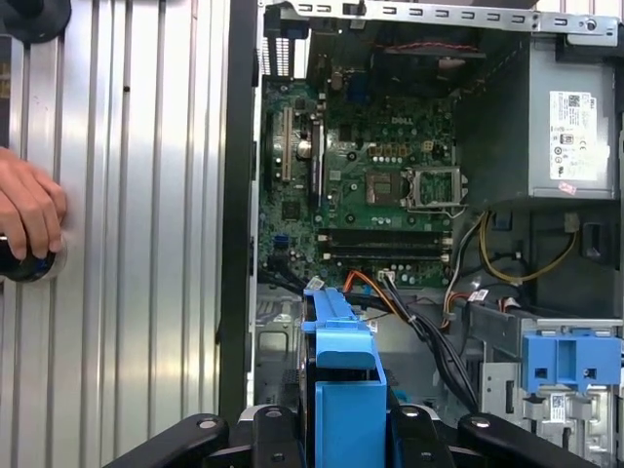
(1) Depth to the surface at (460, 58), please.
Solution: 0.333m.
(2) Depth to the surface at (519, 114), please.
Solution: 0.347m.
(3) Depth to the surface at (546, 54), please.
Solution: 0.334m.
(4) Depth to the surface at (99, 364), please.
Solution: 0.463m.
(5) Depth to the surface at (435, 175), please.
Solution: 0.470m.
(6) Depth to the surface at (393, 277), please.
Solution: 0.443m.
